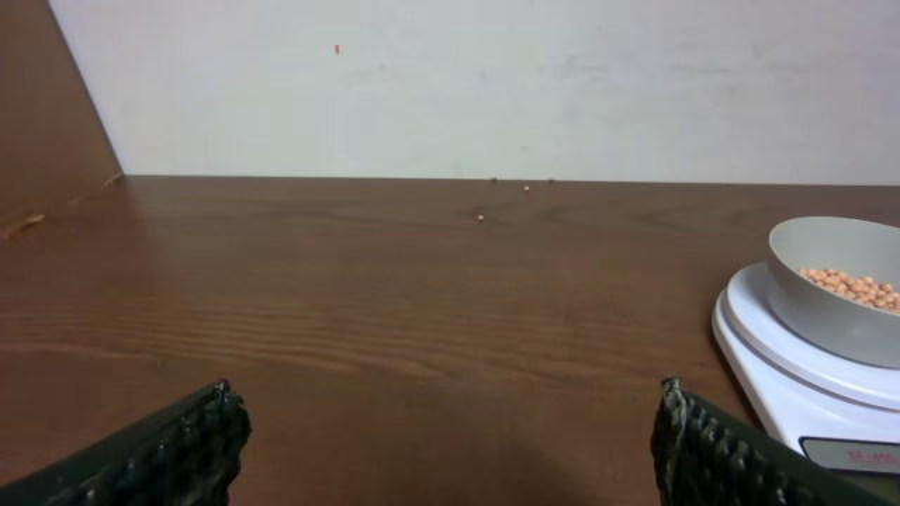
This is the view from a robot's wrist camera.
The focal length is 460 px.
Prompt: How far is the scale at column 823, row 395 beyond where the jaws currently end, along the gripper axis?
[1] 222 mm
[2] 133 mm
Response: 2

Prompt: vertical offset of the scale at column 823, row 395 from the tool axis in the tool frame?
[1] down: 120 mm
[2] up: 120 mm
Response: 1

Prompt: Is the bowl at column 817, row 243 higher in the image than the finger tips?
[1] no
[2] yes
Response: 2

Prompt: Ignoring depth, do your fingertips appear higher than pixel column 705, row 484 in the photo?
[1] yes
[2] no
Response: 1

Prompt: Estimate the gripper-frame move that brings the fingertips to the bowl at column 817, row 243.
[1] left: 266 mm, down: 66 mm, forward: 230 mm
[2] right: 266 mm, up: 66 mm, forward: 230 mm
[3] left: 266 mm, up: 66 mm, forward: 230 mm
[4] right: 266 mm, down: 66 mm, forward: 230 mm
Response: 4

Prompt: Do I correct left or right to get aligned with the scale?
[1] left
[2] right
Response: 2

